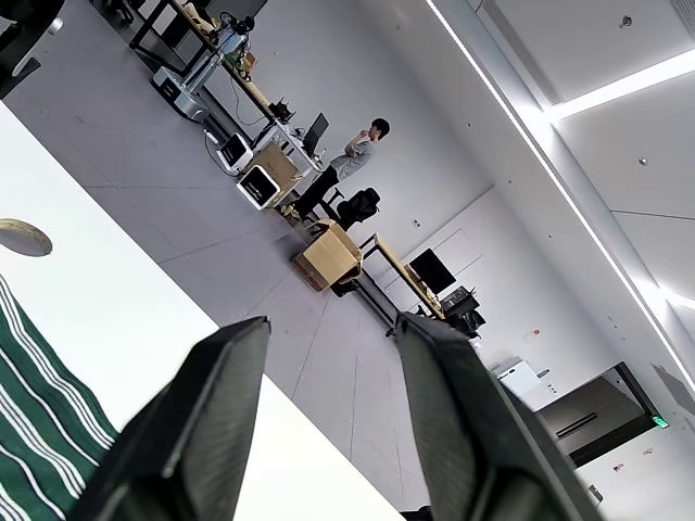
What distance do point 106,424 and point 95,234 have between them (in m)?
0.229

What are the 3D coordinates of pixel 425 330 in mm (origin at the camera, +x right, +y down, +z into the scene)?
(19, 11, 79)

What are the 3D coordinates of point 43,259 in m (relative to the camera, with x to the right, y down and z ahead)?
(-0.293, -0.025, 0.320)

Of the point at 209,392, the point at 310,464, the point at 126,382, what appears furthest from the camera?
the point at 310,464

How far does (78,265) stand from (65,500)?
0.738 ft

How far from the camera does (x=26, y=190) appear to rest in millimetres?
353

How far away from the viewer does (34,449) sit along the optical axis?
0.231 metres

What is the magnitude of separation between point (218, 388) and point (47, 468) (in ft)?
0.894

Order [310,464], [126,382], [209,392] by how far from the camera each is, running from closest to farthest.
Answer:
[209,392] < [126,382] < [310,464]

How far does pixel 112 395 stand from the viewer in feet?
0.959

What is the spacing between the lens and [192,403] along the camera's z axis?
0.060 m

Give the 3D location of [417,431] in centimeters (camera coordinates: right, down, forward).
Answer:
(1.8, 3.5, 8.0)

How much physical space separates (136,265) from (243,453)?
407 mm

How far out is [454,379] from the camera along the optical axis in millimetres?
62

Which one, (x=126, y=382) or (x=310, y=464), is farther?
(x=310, y=464)

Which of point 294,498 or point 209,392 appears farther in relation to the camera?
point 294,498

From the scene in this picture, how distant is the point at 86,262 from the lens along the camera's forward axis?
35.5 cm

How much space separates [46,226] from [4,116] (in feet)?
0.602

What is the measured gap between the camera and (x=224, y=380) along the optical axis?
0.068m

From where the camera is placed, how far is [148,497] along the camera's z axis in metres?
0.052

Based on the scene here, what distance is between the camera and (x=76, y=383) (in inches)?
10.89

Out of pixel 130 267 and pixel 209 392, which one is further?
pixel 130 267

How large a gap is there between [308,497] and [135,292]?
0.323 metres
